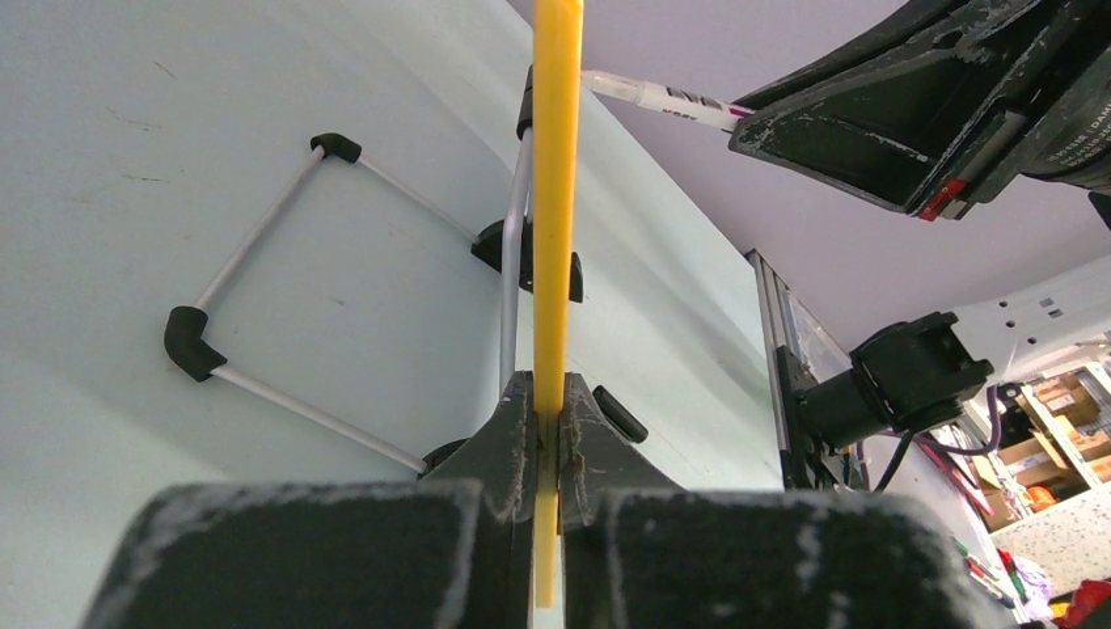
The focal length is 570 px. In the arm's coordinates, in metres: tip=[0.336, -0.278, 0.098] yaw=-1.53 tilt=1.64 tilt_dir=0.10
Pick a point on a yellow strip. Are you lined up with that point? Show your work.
Yellow strip: at (557, 197)
Going straight down, the gripper lands at: (371, 519)
Gap right in the image ≈ -0.045 m (as if seen from straight overhead; perspective puts the point's pixel right of the landing spot)
Gap up in the image ≈ -0.017 m (as if seen from straight overhead; perspective puts the point's pixel above the landing spot)
Image right, in the arm's axes = (cos(yaw), sin(yaw)) = (cos(-1.53), sin(-1.53)) = (0.041, -0.999)
Image up, in the arm's axes = (-sin(yaw), cos(yaw)) = (0.999, 0.041)
Move = gap right · image right + gap up · image up = -0.045 · (0.041, -0.999) + (-0.017) · (0.999, 0.041) = (-0.019, 0.044) m
Goal = tip + move = (0.336, -0.278) + (-0.019, 0.044) = (0.317, -0.234) m
Distance to move = √((-0.019)² + 0.044²) = 0.048 m
Lined up (within 0.02 m)? 0.048 ≥ 0.02, so no
